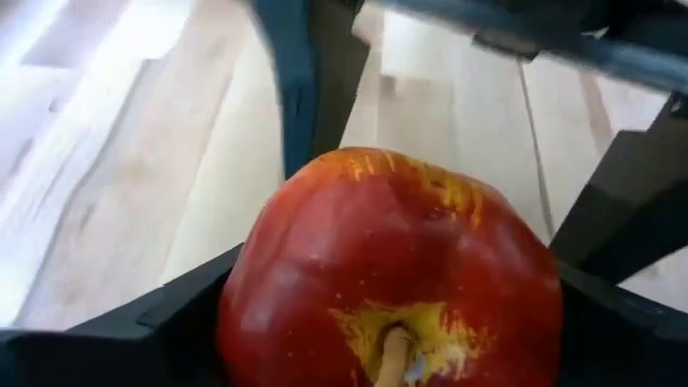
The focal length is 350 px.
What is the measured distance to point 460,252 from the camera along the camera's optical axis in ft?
0.21

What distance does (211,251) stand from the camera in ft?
0.51

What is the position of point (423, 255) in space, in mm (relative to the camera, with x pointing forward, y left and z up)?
(64, -14, -11)

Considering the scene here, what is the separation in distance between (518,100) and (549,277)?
16.0 cm

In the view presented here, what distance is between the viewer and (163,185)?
0.560 feet

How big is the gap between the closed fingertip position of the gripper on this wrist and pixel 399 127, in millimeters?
99

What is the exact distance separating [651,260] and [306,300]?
84 millimetres

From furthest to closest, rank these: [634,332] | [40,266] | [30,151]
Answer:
[30,151]
[40,266]
[634,332]

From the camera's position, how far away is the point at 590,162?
0.18 meters

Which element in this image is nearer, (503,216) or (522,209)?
(503,216)

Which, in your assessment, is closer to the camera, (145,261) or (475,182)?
(475,182)

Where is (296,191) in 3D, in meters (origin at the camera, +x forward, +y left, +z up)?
(0.073, 0.011, 0.001)

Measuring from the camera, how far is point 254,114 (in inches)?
7.59

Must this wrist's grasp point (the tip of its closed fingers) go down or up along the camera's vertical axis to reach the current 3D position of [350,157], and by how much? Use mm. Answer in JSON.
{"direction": "up", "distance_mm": 27}

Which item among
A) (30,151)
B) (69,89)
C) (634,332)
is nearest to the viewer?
(634,332)

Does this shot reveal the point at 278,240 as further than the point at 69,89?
No

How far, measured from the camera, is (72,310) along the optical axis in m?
0.14

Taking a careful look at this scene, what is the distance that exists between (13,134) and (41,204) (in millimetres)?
52

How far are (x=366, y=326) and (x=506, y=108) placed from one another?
0.17 m

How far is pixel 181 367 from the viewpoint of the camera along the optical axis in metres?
0.07

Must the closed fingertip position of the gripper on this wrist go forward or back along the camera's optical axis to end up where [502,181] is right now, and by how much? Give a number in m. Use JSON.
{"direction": "forward", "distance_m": 0.064}

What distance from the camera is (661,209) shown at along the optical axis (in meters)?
0.08

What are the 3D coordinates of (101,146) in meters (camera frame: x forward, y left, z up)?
(0.181, 0.129, 0.026)

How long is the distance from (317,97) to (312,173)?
0.118 feet

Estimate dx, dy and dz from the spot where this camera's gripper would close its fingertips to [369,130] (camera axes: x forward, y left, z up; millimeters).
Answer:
(78, -2, 55)

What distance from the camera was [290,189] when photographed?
0.07 metres
